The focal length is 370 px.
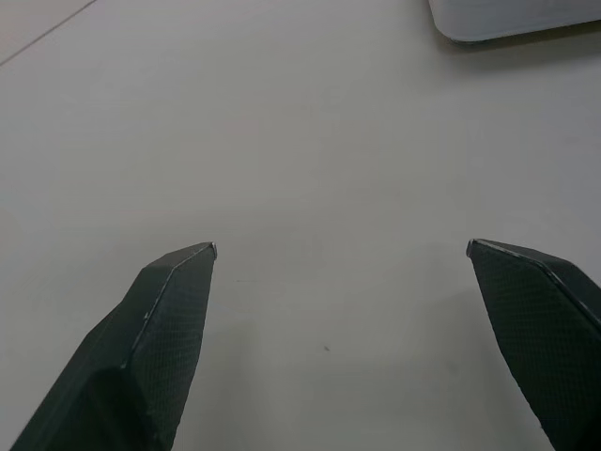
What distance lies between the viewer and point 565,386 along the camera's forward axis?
0.212 ft

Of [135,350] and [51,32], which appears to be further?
[51,32]

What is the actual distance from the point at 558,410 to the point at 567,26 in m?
0.155

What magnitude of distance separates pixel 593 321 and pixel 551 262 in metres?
0.015

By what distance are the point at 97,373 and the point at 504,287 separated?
8.3cm

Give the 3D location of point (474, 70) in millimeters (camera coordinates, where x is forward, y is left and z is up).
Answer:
(153, -72, 65)

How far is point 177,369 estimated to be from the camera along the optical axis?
0.072m

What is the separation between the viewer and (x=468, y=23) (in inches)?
5.73

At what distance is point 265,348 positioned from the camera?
11.0 centimetres

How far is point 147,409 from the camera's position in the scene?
60 millimetres

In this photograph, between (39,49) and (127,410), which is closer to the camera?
(127,410)

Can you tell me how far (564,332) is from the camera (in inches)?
2.53

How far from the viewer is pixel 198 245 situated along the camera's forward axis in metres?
0.099

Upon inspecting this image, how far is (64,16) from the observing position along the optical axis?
26.3 cm

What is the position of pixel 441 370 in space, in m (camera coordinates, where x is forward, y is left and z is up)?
(0.098, -0.037, -0.038)

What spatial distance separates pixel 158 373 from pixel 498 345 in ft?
0.268

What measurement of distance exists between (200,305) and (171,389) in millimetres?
23

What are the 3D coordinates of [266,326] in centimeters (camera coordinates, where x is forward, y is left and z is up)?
(11.3, 1.0, -3.0)

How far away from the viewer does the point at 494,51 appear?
0.154 m
